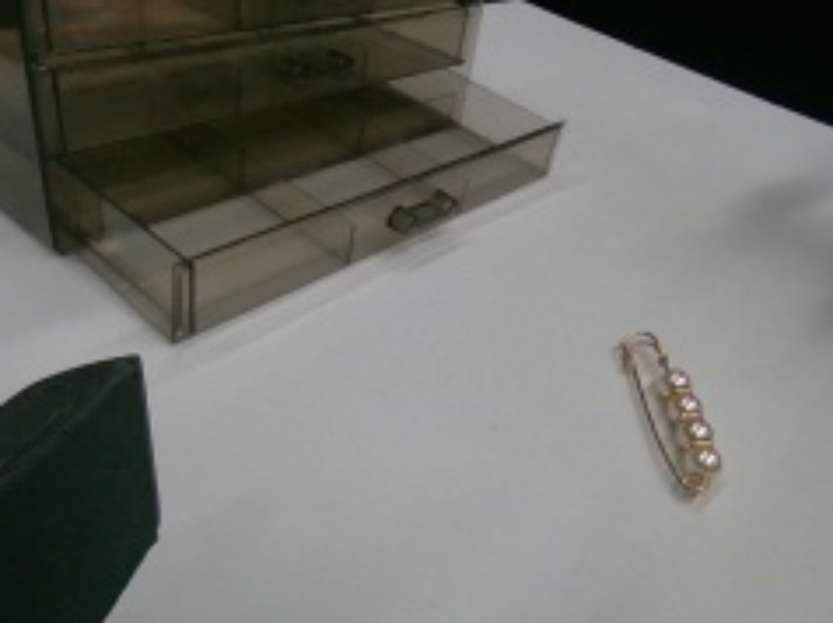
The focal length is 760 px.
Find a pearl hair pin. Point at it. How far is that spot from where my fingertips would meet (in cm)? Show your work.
Where the fingertips would meet: pixel (519, 383), depth ≈ 11.4 cm
Pearl hair pin: pixel (694, 463), depth ≈ 23.9 cm
Forward = object depth - fingertip depth = 23.9 - 11.4 = 12.5 cm
Right of the fingertips ≈ 6.6 cm
Down from the fingertips ≈ 3.4 cm
Distance = √(forward² + right² + down²) = √(12.5² + 6.6² + 3.4²) = 14.5 cm
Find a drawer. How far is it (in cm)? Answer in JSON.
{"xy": [215, 215], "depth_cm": 31.0}
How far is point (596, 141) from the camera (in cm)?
45.0
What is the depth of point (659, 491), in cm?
23.8
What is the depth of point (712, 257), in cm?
36.5
